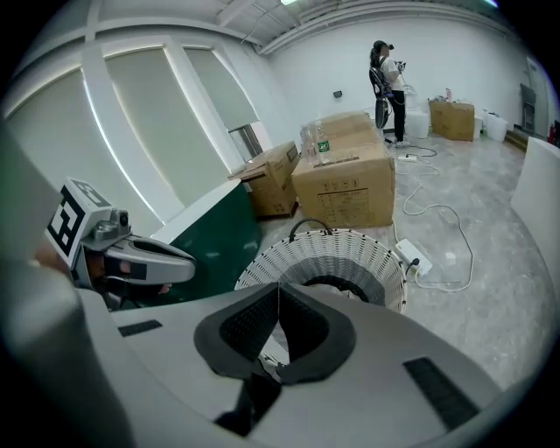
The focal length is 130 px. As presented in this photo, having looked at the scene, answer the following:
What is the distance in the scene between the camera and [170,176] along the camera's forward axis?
1.001 meters

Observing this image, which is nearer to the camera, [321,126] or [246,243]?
[321,126]

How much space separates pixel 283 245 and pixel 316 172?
449 millimetres

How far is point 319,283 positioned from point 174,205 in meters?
1.230

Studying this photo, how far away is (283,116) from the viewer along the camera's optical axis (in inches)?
90.12

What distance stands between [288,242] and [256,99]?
7.905 ft

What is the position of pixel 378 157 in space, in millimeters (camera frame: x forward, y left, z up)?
(522, -455, 299)

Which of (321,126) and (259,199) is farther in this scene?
(259,199)

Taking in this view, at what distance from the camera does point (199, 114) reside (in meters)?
1.136

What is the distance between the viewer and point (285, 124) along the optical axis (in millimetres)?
2354

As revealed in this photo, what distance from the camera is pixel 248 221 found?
921 millimetres

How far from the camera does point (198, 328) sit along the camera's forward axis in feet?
0.128

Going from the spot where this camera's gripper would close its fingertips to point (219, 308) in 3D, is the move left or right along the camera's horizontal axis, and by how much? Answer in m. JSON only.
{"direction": "left", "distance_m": 0.026}

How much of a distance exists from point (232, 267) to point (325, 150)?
0.844m

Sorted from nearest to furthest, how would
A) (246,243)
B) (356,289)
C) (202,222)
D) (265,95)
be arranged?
(356,289) → (202,222) → (246,243) → (265,95)

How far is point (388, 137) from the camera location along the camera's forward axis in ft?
6.812

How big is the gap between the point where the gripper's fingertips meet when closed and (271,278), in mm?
379

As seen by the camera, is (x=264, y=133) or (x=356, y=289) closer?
(x=356, y=289)

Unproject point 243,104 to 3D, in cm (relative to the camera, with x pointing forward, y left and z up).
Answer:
(166.4, 61.5, 180.9)

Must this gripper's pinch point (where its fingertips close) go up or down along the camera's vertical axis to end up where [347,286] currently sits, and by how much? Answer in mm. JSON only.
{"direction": "down", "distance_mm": 227}

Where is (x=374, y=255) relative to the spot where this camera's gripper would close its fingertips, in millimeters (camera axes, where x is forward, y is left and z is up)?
(215, -259, -47)

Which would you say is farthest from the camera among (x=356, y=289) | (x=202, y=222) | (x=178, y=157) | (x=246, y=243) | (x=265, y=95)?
(x=265, y=95)

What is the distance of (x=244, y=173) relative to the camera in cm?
101.6

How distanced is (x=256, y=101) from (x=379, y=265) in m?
2.525

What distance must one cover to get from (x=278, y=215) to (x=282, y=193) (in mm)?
260

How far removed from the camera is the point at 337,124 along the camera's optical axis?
0.810 meters

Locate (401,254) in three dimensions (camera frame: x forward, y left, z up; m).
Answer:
(0.550, -0.616, -0.180)
